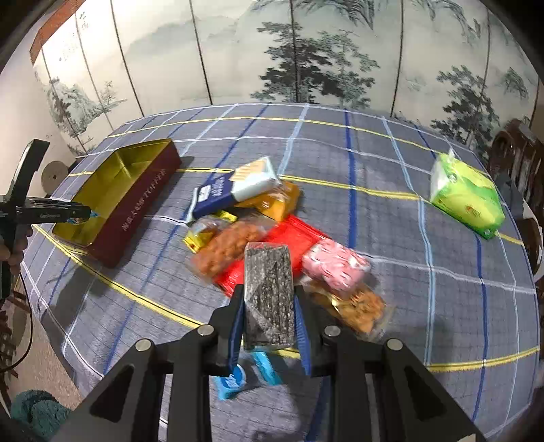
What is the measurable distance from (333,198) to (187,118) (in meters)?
0.494

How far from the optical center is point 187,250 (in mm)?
226

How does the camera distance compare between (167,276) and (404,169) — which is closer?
(167,276)

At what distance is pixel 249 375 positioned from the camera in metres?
0.146

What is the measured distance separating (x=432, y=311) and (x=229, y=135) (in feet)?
1.451

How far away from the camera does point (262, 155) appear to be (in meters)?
0.328

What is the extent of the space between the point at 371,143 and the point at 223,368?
0.418m

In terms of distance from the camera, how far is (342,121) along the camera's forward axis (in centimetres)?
40.5

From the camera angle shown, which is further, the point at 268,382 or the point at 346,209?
the point at 346,209

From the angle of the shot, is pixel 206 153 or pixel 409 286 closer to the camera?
pixel 409 286

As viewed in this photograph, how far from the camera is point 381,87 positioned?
0.691m

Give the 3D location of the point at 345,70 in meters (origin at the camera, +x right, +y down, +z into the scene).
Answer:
(0.348, -0.742, 0.671)

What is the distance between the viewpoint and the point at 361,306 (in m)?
0.158

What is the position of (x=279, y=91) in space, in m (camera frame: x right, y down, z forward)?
(0.055, -0.692, 0.836)

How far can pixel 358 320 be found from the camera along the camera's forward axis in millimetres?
152

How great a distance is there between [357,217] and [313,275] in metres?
0.109

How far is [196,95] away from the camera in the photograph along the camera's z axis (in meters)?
0.942

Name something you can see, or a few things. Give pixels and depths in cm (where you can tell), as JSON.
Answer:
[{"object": "grey tablecloth", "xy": [374, 210], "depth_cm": 23.9}, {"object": "dark carved chair", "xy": [520, 150]}, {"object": "folding screen", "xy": [306, 58], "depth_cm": 66.1}]
